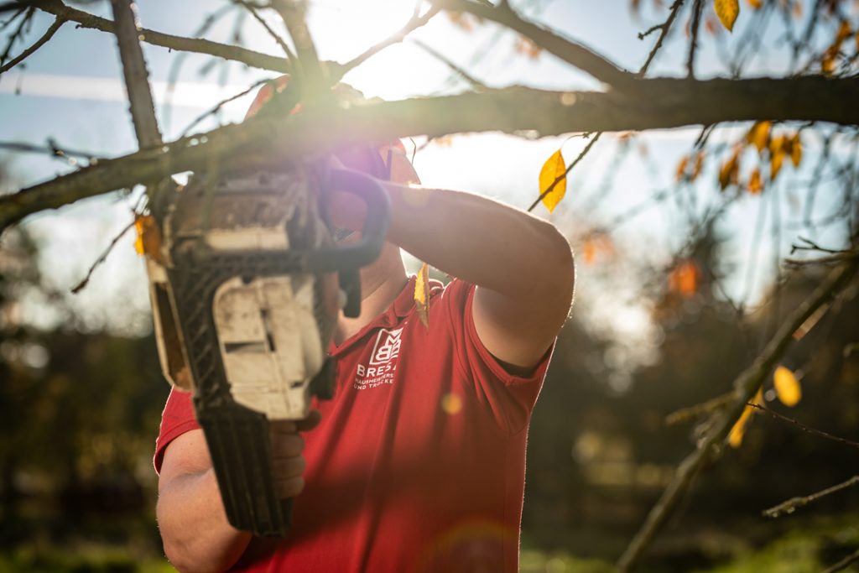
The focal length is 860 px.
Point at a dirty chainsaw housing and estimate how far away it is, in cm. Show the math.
Position in the image: (255, 313)
Opposite edges: (231, 524), (273, 171)
Apparent size = sqrt((273 - 231)**2 + (524 - 171)**2) = 355 px
True size ~ 38.0 cm
Depth = focal length * true size / apparent size = 860 * 38.0 / 355 = 92.1 cm
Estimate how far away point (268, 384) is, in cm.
94.2
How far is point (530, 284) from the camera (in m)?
1.11
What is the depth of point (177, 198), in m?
0.92
